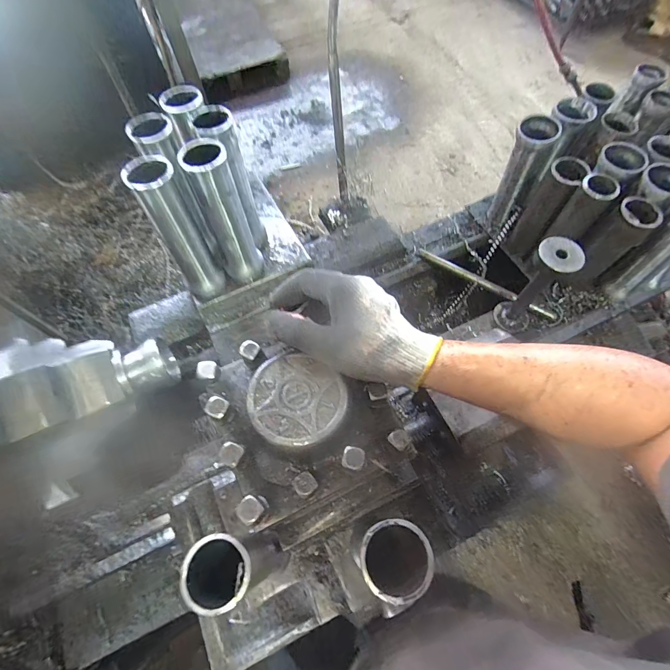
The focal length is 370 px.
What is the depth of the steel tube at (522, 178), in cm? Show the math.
Edges: (536, 114), (494, 234)
True span ≈ 21.1 cm
Span in the image = √((536 − 494)² + (234 − 114)²) = 127 px
Distance = focal length × true span / span in the image = 370 × 21.1 / 127 = 61.5 cm
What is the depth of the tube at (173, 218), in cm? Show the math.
Edges: (136, 157), (220, 293)
True span ≈ 20.5 cm
Span in the image = √((220 − 136)² + (293 − 157)²) = 160 px
Distance = focal length × true span / span in the image = 370 × 20.5 / 160 = 47.4 cm
